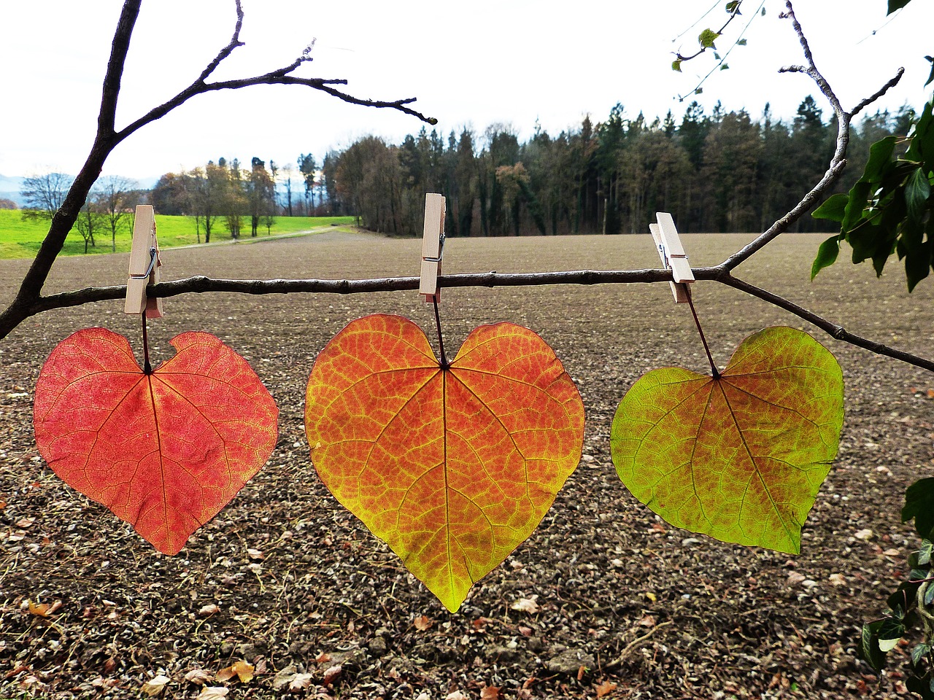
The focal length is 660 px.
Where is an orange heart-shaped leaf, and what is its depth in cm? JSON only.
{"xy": [443, 442], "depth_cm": 20.9}
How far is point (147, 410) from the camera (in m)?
0.222
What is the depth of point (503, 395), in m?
0.207
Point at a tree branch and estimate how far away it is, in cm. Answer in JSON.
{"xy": [464, 278], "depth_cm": 18.6}
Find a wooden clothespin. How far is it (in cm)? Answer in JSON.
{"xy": [144, 265], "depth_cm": 20.3}
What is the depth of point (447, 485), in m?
0.208
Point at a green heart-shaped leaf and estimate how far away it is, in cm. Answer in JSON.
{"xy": [735, 440], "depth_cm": 21.6}
